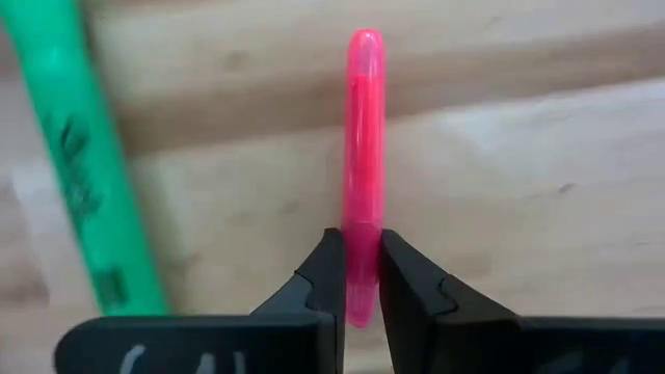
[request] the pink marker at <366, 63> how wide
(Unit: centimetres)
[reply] 1.1 centimetres.
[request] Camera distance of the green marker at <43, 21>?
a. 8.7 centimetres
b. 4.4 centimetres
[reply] a. 8.7 centimetres
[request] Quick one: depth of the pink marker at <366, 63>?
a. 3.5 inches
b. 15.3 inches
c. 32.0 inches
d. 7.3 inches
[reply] a. 3.5 inches
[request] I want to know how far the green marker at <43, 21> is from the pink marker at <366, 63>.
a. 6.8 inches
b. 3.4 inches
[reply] b. 3.4 inches
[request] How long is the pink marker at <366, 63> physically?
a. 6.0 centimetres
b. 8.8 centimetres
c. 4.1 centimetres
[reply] b. 8.8 centimetres
